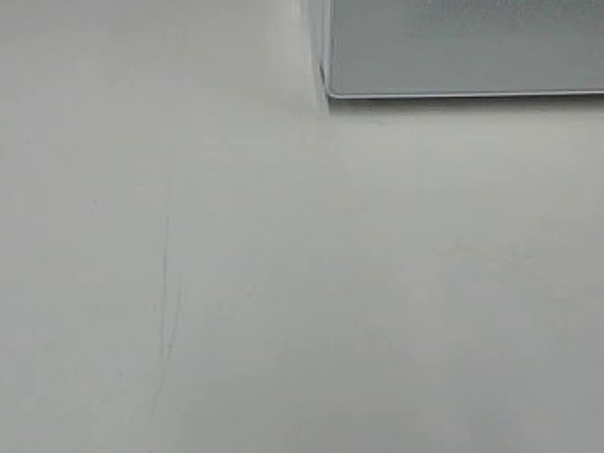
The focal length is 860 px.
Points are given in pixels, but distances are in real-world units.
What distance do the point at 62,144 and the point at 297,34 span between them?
7.04 inches

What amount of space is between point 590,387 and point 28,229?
30.5 centimetres

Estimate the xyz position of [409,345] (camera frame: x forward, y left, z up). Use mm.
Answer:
(434, -54, -59)

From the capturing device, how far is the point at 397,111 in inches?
21.44

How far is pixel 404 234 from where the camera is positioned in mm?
479

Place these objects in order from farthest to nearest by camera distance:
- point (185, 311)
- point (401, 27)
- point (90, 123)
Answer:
point (90, 123) > point (401, 27) > point (185, 311)

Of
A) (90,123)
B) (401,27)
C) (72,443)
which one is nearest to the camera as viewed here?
(72,443)

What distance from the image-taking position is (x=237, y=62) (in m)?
0.576

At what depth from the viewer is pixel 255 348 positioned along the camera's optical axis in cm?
43.2

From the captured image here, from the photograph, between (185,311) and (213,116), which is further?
(213,116)

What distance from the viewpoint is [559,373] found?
0.423m

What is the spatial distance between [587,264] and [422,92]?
0.145 meters

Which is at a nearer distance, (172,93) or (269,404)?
(269,404)

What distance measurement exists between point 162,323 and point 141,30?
24.3 centimetres

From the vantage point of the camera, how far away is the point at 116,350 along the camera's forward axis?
1.416 feet

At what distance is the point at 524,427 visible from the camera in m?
0.405

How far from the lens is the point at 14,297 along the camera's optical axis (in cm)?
45.2

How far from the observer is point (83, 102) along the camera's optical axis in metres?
0.548

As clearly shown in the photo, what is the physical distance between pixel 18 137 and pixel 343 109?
199 millimetres

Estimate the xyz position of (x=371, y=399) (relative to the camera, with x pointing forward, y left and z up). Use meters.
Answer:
(0.415, -0.033, -0.082)

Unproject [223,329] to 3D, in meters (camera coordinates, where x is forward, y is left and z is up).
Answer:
(0.440, 0.039, -0.052)

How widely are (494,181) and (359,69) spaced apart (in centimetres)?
10.4

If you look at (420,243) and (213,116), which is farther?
(213,116)
